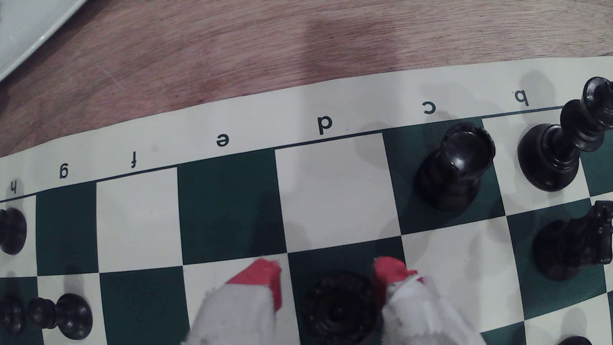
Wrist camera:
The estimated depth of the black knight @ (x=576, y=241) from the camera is 11.3 centimeters.
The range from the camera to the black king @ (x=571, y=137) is 11.5 centimeters.
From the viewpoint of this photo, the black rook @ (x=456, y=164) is 11.7 centimeters away.
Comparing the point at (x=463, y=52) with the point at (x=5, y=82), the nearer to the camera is the point at (x=463, y=52).
